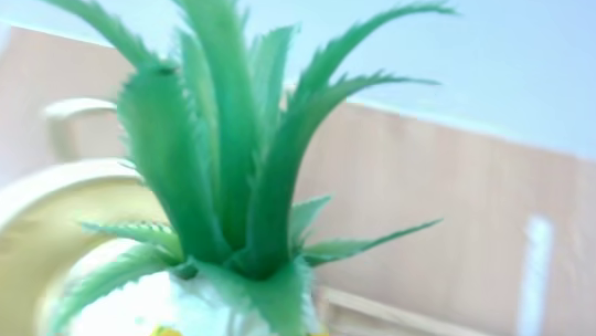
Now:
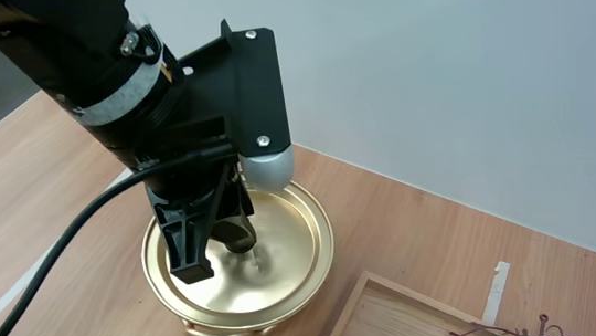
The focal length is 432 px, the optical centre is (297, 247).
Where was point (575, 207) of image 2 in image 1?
out of view
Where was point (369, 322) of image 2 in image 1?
out of view
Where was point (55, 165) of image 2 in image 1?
out of view
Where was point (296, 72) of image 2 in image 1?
out of view
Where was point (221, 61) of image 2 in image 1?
out of view
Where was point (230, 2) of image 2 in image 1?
out of view
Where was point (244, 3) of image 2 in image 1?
out of view
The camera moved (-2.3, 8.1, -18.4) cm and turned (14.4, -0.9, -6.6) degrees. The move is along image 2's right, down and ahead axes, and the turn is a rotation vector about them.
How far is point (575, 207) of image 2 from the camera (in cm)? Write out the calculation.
Match in image 1: out of view, so can't triangulate
Depth by eye ≈ 43.5 cm
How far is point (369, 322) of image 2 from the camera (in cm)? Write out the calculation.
Match in image 1: out of view, so can't triangulate
Depth by eye ≈ 41.3 cm
